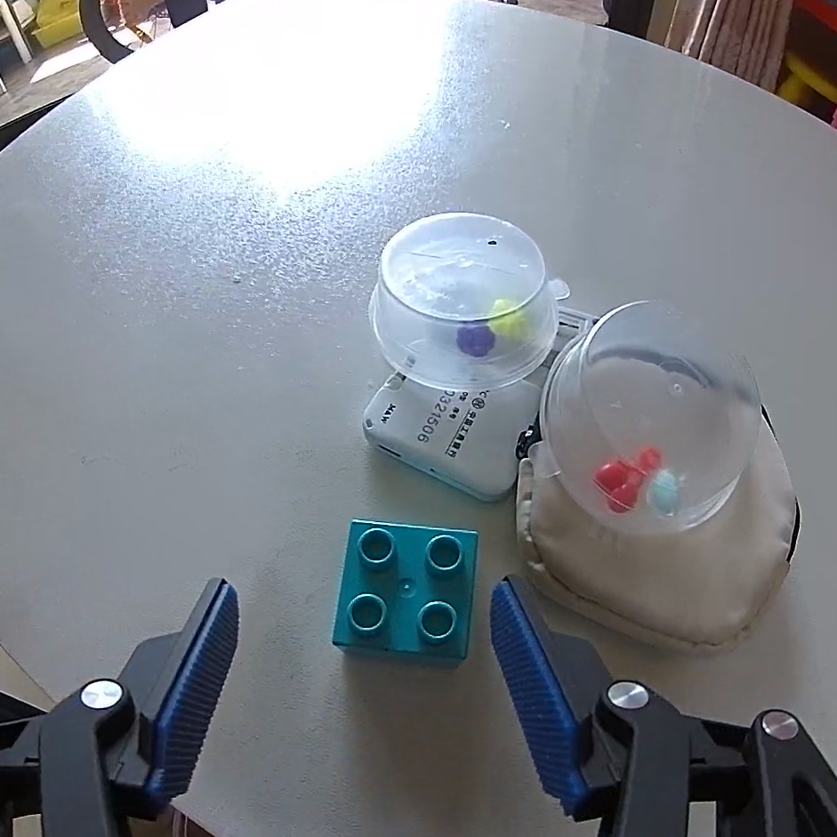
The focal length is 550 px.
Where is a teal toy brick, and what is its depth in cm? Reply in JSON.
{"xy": [407, 578], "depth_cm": 12.5}
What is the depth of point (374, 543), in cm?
12.8
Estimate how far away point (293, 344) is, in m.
0.183
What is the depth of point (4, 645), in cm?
14.5
